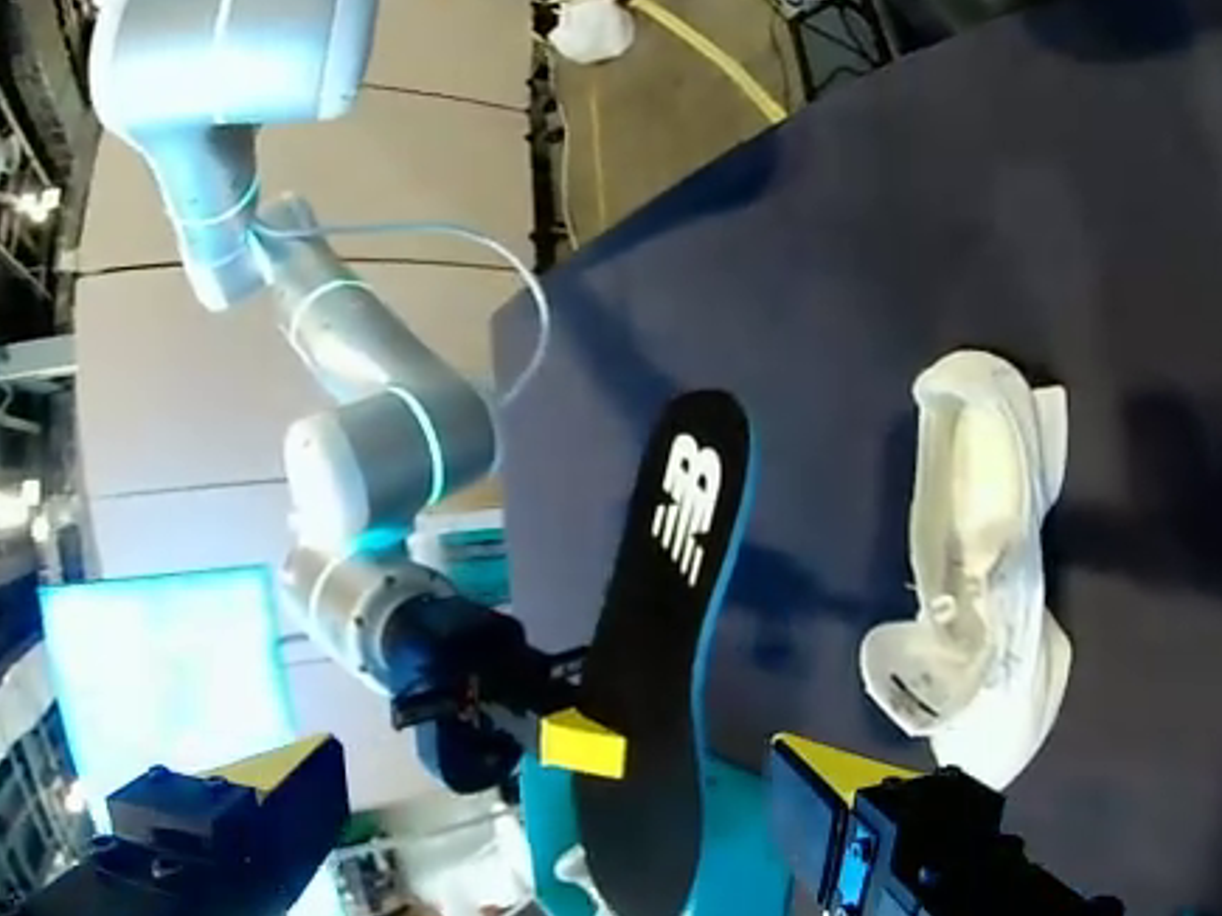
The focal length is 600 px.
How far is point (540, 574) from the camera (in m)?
0.97
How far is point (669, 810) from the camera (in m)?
0.23
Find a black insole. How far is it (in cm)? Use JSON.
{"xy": [641, 816], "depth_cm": 24.1}
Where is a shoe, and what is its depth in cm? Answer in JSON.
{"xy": [973, 675], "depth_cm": 24.9}
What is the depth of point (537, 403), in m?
0.93
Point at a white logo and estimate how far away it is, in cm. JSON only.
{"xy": [692, 470], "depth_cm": 24.0}
